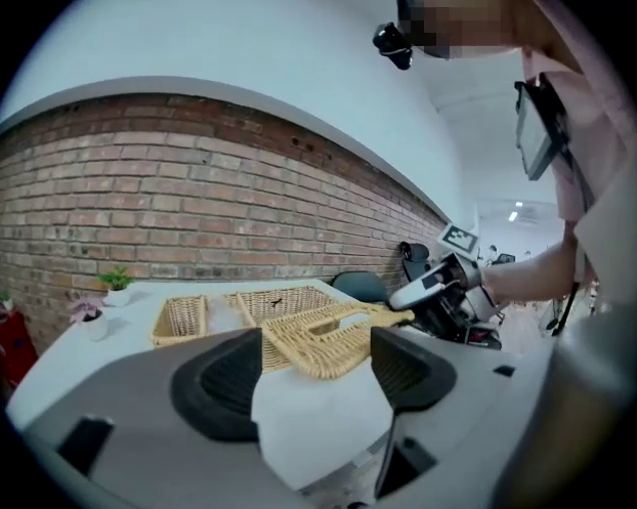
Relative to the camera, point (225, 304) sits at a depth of 23.6 centimeters.
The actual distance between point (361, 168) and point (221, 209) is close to 75.8 centimeters.
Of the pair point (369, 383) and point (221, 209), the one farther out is point (221, 209).
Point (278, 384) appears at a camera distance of 18.7 centimeters.
